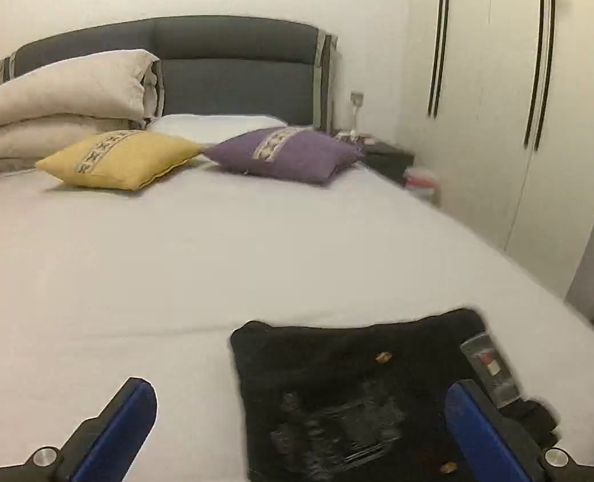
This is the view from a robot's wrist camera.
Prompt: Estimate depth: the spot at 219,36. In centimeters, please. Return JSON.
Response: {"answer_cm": 196.6}

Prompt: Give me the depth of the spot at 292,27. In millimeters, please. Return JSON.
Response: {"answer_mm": 2057}

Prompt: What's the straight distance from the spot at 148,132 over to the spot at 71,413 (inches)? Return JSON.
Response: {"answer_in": 44.1}

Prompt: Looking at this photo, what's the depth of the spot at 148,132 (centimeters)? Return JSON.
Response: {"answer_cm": 119.1}

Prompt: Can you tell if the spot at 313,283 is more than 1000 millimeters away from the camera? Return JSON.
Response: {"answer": false}

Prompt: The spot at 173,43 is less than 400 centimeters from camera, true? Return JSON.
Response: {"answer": true}

